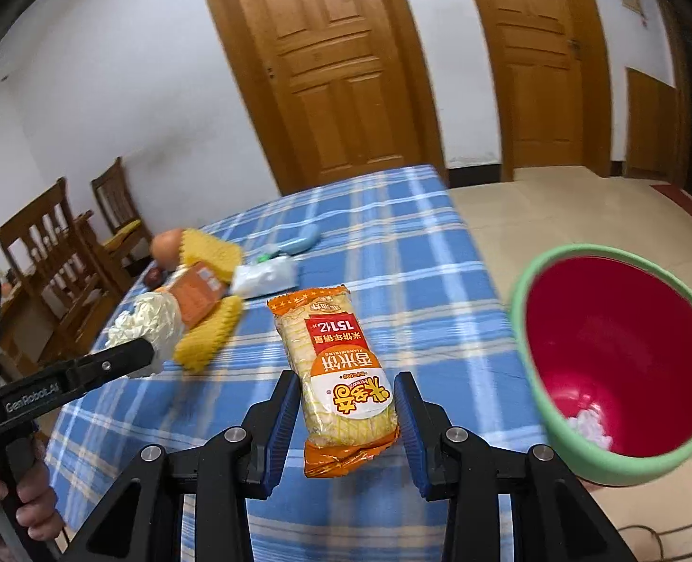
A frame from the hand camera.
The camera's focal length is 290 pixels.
Between the spot at pixel column 316, row 507 and the spot at pixel column 512, row 312, the more distant from the lens is the spot at pixel column 512, row 312.
In this image, the spot at pixel column 380, row 203 is behind the spot at pixel column 329, row 292 by roughly 8.6 in.
Looking through the camera, the spot at pixel column 457, row 422 is about 5.5 in away.
The spot at pixel column 486, row 104 has a depth from the camera of 49.1 in.
A string stretched from the spot at pixel column 486, row 104 to the spot at pixel column 512, row 312 would measure 61.7 in.
The spot at pixel column 359, row 480 has a depth from the camera of 5.2 in.
